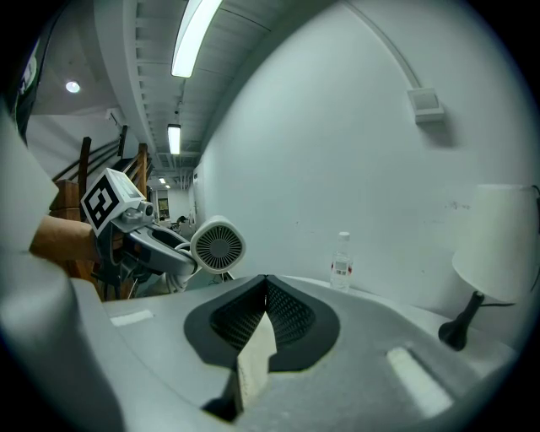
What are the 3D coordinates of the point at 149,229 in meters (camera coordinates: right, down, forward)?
(-0.199, 0.025, 0.167)

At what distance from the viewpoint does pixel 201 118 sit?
180.8cm

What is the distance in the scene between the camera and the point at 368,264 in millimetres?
350

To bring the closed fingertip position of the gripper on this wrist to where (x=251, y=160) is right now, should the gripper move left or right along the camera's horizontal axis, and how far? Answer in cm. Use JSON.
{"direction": "left", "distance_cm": 11.4}

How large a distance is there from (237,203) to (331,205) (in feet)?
2.802

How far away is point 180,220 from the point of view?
374.6 cm

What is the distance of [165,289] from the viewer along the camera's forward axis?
15.5 cm

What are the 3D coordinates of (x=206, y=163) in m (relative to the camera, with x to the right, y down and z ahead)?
(-1.137, -0.931, 2.107)

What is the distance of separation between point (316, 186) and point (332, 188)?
7.2cm

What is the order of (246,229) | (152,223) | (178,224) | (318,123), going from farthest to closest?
(178,224) → (246,229) → (318,123) → (152,223)

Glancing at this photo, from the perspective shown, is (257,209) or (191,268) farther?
(257,209)

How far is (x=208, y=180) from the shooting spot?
199.1 centimetres

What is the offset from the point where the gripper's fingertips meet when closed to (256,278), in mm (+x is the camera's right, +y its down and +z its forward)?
(-4, 1, -5)

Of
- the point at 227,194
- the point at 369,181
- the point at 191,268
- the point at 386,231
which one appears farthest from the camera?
the point at 227,194

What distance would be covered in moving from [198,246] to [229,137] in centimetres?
138.5

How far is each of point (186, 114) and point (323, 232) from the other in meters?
2.595

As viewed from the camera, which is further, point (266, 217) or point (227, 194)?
point (227, 194)

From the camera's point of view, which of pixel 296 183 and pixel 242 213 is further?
pixel 242 213

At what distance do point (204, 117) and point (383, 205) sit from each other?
2.694 m

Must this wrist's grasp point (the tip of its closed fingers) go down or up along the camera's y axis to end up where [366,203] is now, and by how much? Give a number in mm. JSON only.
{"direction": "up", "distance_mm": 87}

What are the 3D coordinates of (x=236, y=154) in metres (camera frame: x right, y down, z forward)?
(-0.289, -0.537, 1.075)

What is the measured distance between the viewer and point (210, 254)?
16.0 centimetres

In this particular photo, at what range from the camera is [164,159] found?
279.2 centimetres

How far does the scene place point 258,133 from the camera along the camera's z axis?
0.777 m

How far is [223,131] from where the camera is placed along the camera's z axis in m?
1.342

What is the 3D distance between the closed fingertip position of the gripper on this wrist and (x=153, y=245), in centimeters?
13.4

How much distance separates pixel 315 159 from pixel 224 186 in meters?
1.142
